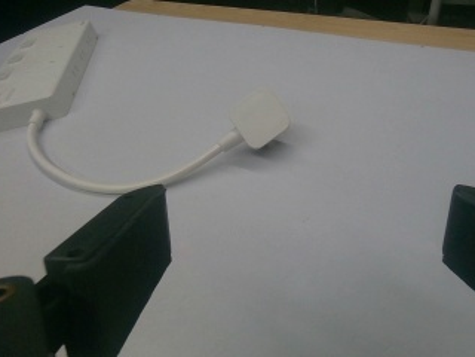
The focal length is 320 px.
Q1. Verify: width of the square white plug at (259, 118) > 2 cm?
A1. yes

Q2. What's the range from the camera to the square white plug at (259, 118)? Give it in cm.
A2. 23.9 cm

